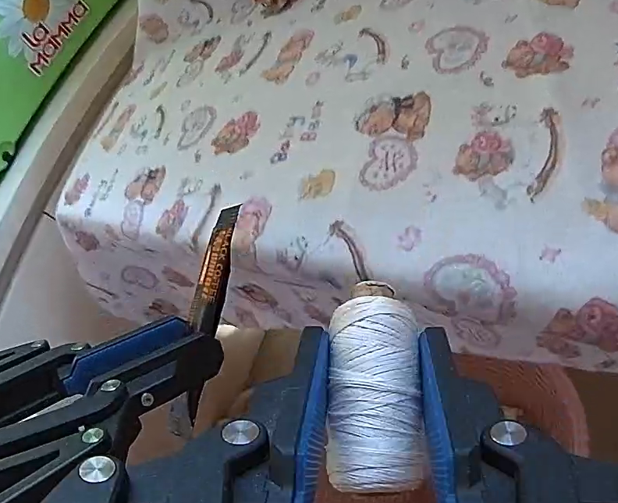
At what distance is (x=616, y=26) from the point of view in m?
0.166

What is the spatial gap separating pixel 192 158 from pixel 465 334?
187 millimetres

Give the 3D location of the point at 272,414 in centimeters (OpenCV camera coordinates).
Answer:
(-0.8, 3.2, 9.0)

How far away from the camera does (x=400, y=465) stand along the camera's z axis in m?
0.100

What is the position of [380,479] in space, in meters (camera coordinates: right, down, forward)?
(0.015, 0.052, 0.099)

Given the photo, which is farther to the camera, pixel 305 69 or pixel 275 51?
pixel 275 51

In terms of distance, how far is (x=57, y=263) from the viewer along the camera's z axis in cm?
43.8

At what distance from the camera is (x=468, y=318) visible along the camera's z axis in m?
0.164

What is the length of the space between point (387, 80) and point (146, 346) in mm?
165

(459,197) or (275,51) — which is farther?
(275,51)

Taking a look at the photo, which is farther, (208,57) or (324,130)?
(208,57)

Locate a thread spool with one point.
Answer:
[374, 394]

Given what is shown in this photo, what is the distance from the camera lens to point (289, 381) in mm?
101

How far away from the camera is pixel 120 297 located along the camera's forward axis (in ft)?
1.409

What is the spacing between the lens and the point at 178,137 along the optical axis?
0.299 m

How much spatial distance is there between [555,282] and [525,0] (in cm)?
15.4

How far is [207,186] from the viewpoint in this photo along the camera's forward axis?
0.255 m

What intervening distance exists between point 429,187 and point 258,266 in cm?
8.5
